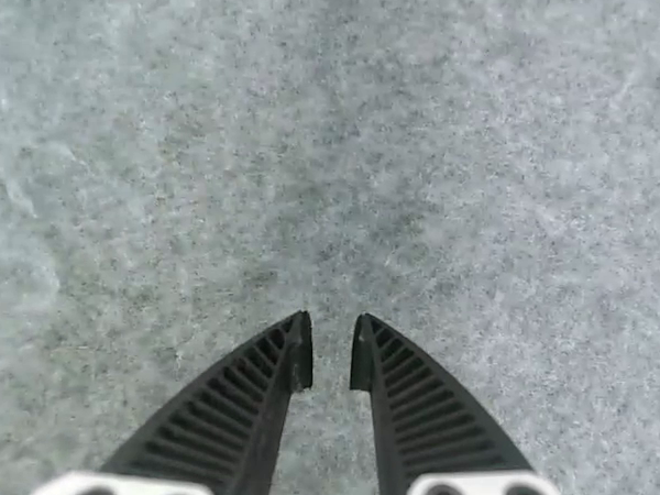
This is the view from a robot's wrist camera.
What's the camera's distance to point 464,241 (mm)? 168 mm.
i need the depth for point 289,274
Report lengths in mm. 165 mm.
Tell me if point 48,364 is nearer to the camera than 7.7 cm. No.
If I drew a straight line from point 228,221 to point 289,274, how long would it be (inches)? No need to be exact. 1 in.
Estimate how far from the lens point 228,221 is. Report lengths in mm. 167 mm.
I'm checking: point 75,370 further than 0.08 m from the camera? Yes.
